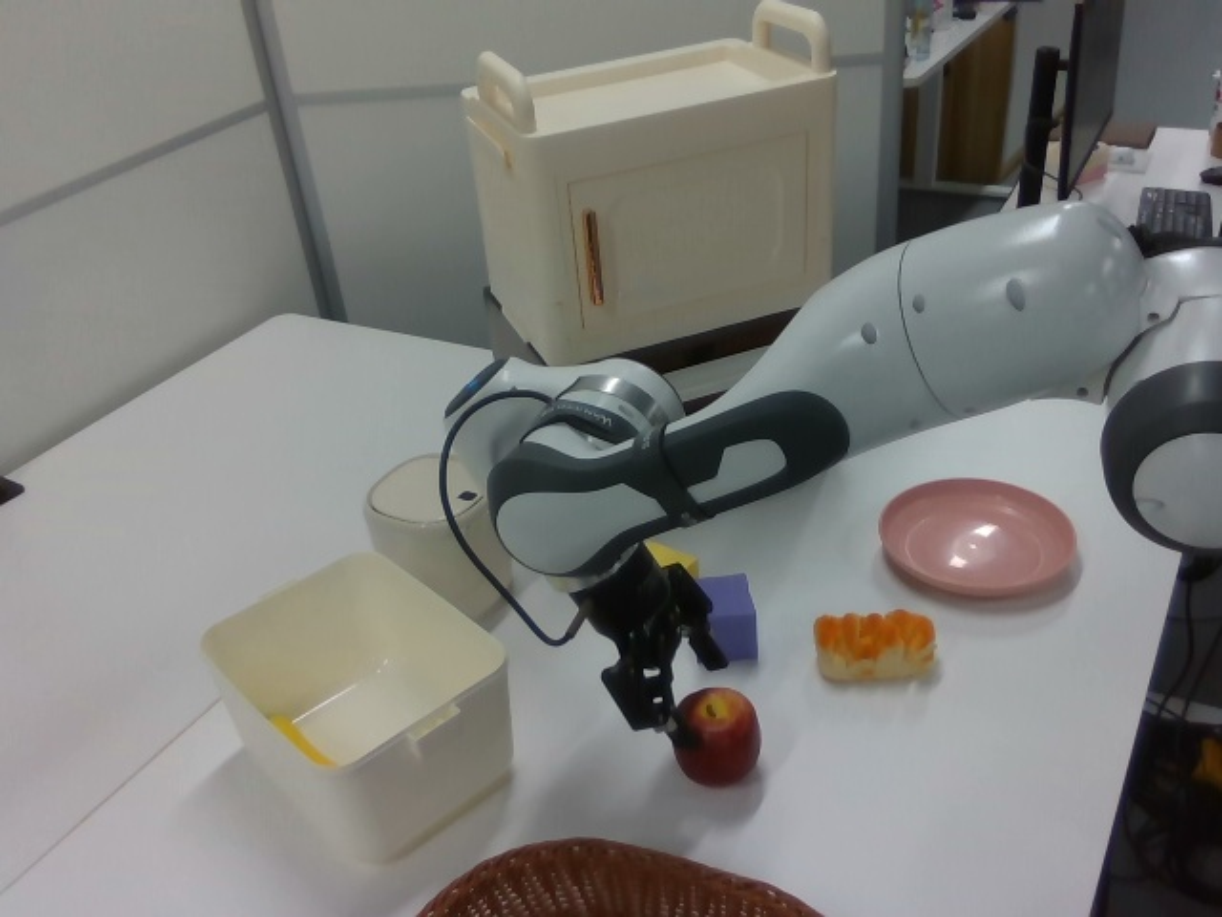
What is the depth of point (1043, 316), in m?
0.605
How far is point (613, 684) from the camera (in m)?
0.914
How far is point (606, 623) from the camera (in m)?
0.922
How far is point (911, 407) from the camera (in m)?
0.665
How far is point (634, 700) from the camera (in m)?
0.913
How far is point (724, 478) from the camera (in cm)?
69.4
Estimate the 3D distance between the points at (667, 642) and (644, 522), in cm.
24.1
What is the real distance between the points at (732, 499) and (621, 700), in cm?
27.8
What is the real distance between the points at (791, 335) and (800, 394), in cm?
4.4
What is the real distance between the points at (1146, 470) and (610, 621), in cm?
45.6
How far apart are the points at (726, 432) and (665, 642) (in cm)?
31.0
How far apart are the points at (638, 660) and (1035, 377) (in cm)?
41.7
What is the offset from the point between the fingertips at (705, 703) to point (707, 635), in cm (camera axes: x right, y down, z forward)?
0.3, -5.6, 1.8
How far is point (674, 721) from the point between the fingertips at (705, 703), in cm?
5.9
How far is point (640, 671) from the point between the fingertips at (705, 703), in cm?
7.6
